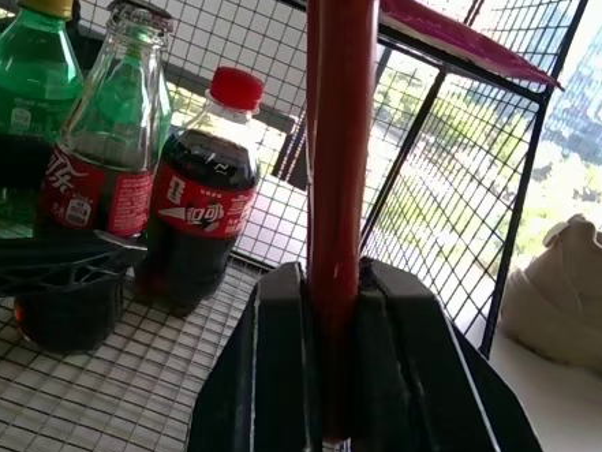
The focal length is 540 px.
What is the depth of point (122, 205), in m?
0.252
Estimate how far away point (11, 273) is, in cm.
21.1
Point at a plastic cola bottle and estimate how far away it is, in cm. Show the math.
Position in the image: (199, 195)
Endpoints: (165, 303), (243, 71)
Size in the image = sqrt((243 - 165)**2 + (303 - 71)**2) = 245 px
Actual size ~ 14.6 cm
Distance = focal length * actual size / size in the image = 540 * 14.6 / 245 = 32.2 cm
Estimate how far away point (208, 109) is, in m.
0.304
